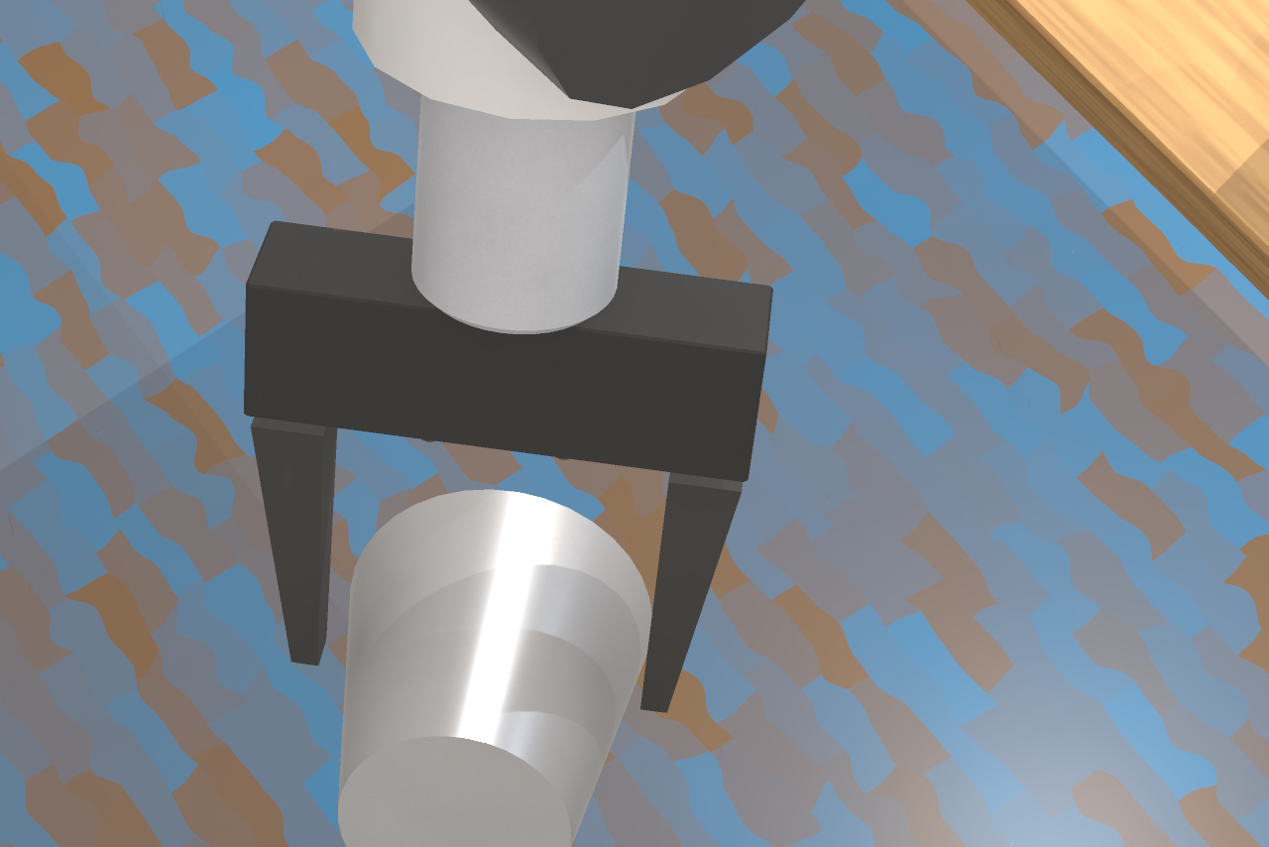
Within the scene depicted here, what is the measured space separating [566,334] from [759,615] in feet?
4.109

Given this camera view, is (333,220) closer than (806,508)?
No

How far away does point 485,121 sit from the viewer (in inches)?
24.62

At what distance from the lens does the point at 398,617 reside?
0.743 m

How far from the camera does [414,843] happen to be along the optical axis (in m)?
0.725

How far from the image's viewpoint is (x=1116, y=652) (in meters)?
1.867

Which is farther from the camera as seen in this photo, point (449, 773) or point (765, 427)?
point (765, 427)

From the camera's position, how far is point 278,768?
6.181 ft

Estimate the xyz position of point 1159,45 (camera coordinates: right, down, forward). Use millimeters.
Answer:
(201, -145, 1054)

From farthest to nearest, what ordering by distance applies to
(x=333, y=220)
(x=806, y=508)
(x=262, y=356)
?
(x=333, y=220), (x=806, y=508), (x=262, y=356)

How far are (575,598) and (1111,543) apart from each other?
120.6 cm

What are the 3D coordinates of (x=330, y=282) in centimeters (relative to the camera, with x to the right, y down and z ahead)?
(-7.4, -3.4, 67.1)

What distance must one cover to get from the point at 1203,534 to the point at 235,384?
0.708 m

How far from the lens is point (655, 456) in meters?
0.683

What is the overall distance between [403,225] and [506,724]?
1399mm

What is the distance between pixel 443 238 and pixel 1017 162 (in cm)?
145.6

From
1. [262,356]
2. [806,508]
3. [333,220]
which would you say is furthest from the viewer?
[333,220]

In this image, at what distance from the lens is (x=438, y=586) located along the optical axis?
744 mm

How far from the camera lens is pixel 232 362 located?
2.040 m

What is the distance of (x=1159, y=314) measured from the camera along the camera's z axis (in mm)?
1986

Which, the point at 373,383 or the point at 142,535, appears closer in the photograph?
the point at 373,383

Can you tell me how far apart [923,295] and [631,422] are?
4.442ft

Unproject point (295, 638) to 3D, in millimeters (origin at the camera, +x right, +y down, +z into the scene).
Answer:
(-91, 58, 739)
